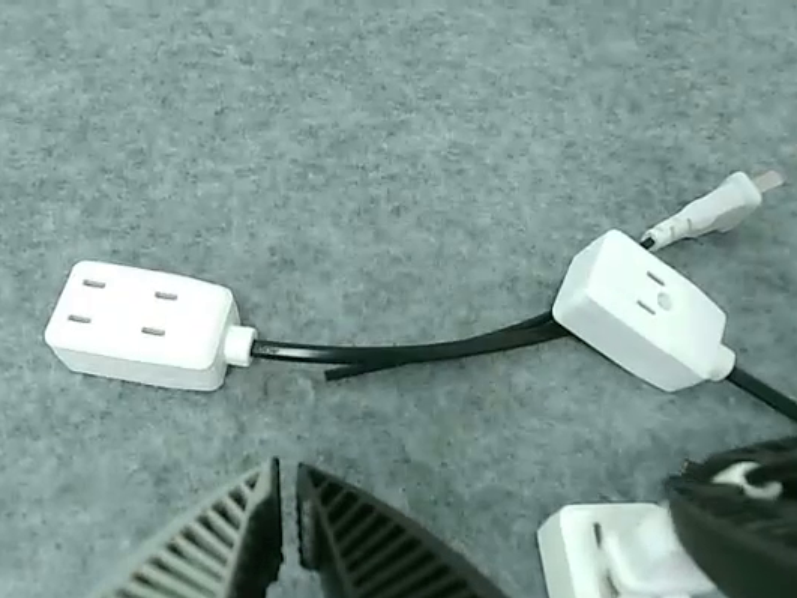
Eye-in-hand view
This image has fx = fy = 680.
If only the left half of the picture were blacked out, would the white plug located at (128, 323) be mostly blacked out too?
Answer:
yes
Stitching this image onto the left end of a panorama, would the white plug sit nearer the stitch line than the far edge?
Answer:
no
